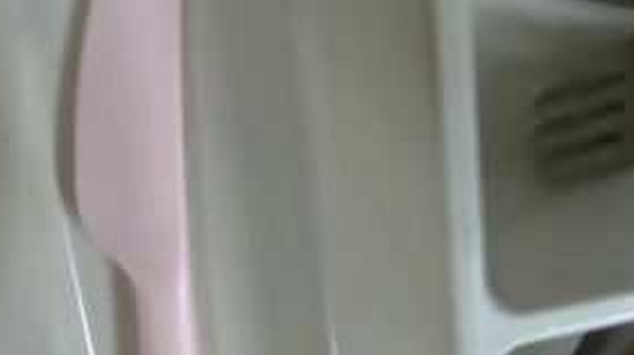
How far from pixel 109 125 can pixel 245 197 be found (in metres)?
0.033

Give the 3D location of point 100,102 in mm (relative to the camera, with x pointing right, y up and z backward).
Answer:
(-44, 15, -146)

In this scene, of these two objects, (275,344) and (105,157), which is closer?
(105,157)

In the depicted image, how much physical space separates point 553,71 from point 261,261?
7.5 cm

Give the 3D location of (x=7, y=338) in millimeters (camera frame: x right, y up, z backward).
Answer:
(-66, -34, -151)

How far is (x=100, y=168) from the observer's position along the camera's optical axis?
0.148 m

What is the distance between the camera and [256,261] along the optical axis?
0.533ft

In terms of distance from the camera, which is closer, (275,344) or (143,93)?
(143,93)

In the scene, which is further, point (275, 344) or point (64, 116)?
point (275, 344)

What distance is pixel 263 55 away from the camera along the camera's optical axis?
151 millimetres

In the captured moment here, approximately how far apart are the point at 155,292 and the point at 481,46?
0.086 meters

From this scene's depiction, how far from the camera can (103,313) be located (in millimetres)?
155

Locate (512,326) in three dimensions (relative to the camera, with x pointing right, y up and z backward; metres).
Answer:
(0.033, -0.025, -0.127)

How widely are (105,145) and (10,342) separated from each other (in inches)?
1.87

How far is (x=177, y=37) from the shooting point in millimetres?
147

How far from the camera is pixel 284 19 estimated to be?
14.9cm

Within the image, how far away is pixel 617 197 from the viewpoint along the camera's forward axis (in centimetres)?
16.1

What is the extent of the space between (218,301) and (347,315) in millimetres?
29

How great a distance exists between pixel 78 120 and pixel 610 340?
125 mm

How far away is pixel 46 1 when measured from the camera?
0.140m

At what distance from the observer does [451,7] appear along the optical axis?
14.6 centimetres
